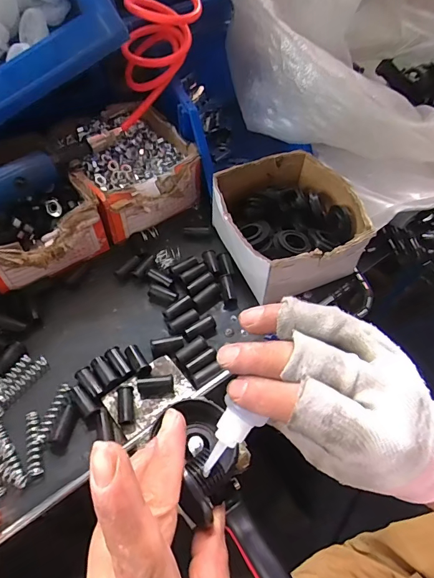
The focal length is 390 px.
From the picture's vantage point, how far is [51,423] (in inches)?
13.98

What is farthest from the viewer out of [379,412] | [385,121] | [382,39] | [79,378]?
[382,39]

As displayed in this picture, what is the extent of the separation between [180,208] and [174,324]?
0.168 meters

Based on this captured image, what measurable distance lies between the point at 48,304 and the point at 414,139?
1.420 feet

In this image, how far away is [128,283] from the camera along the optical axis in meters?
0.451

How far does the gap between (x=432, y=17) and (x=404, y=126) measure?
23.9 centimetres

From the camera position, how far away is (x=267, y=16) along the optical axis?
440mm

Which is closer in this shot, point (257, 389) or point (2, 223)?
point (257, 389)

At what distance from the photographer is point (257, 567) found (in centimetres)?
27.0

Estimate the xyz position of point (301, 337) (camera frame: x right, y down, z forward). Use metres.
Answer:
(0.041, 0.024, 0.193)

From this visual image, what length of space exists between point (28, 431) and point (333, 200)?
0.395m

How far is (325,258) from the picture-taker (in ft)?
1.251

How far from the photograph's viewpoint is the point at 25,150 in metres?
0.474

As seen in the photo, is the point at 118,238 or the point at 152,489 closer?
the point at 152,489

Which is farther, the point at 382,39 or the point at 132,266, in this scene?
the point at 382,39

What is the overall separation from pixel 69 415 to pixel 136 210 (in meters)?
0.227

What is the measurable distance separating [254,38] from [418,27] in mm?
261

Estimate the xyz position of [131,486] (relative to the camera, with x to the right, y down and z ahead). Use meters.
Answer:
(-0.029, 0.067, 0.133)

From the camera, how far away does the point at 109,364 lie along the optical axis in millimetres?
383

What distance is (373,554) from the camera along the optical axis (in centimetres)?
42.2

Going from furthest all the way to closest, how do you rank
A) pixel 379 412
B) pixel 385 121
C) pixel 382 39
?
1. pixel 382 39
2. pixel 385 121
3. pixel 379 412

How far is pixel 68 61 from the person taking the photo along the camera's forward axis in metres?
0.401

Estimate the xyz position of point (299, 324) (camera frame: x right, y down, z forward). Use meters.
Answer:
(0.041, 0.018, 0.197)
